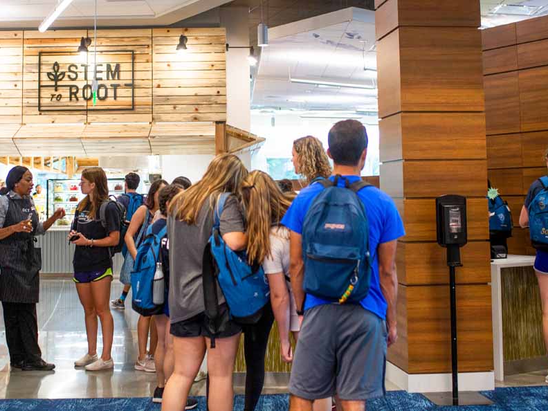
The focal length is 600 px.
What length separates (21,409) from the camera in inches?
149

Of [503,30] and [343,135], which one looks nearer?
[343,135]

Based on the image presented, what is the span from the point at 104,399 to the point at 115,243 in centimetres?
125

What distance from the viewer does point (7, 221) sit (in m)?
4.64

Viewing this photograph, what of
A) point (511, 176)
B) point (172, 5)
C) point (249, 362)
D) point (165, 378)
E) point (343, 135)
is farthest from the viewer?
point (172, 5)

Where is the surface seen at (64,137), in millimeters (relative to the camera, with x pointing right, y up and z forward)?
(-3110, 1013, 8837)

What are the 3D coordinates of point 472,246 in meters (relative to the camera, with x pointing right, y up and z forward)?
(1.37, -0.28, 4.11)

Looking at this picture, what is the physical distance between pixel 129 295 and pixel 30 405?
5309 mm

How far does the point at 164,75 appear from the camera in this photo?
9176 millimetres

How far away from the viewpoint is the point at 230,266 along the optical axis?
8.35ft

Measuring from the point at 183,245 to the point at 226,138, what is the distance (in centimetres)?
653

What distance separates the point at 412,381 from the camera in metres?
4.05

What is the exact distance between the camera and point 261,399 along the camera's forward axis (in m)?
3.96

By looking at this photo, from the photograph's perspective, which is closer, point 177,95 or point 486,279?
point 486,279

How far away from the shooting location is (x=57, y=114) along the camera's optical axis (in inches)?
361

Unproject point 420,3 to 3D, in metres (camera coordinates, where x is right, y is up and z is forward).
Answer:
(1.02, 1.40, 4.14)

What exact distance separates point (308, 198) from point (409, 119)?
2018mm

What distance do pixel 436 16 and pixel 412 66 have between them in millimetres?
394

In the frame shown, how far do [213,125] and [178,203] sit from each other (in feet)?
21.1

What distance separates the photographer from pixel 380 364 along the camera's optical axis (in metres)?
2.22

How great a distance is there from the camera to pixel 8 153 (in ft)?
30.5

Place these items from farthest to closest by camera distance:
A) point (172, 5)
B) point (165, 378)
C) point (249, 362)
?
1. point (172, 5)
2. point (165, 378)
3. point (249, 362)

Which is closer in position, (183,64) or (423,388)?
(423,388)
